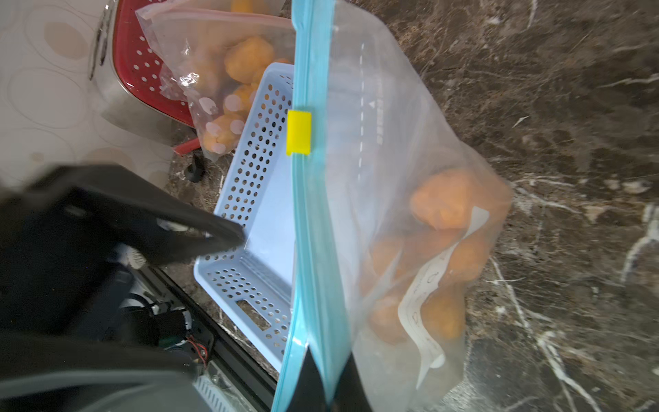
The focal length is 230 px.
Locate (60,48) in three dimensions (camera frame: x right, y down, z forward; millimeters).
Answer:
(-525, -285, 452)

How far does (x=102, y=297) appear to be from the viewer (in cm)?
12.3

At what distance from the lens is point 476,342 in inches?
10.08

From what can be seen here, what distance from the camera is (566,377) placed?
0.725ft

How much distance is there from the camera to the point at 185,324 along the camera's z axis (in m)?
0.47

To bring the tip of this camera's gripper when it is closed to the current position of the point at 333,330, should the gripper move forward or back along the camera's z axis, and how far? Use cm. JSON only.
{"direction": "back", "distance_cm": 3.2}

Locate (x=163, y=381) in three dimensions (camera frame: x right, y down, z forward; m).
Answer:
(-0.061, 0.061, 0.086)

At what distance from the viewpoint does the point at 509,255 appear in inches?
9.90

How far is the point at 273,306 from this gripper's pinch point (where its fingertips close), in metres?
0.30

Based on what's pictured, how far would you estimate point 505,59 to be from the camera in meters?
0.28

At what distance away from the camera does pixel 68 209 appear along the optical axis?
0.11 m

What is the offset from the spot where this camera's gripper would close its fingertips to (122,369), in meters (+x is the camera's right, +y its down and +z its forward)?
(-0.071, 0.001, -0.017)

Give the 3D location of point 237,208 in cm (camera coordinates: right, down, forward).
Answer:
(-15.4, 0.7, 39.3)

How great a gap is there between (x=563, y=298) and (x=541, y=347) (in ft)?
0.17

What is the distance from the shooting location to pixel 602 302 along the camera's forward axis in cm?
21.5

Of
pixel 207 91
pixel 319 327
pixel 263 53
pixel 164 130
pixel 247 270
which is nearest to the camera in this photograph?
pixel 319 327

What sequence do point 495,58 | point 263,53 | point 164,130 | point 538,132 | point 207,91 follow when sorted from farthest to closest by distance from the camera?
1. point 164,130
2. point 263,53
3. point 207,91
4. point 495,58
5. point 538,132

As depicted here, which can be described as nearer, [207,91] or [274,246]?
[207,91]

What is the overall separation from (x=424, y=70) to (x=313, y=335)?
35.7 centimetres

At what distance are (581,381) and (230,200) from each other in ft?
1.50

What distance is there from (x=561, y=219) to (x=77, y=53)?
84.3 centimetres

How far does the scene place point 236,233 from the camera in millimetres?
128

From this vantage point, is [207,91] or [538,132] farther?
[207,91]

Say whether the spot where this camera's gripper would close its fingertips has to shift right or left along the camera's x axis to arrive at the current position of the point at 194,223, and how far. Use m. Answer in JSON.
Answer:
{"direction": "left", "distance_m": 0.070}

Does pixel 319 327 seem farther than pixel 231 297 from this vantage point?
No

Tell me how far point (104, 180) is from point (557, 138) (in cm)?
38.3

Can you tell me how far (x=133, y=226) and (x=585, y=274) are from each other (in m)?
0.37
